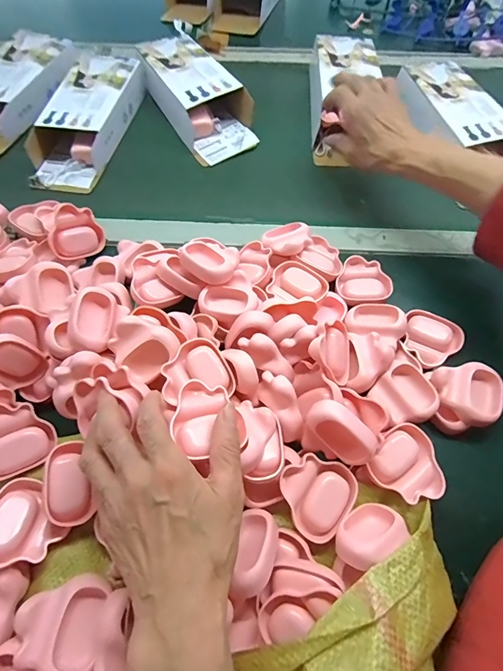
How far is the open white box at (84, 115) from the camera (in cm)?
53.8
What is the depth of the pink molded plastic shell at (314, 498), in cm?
29.9
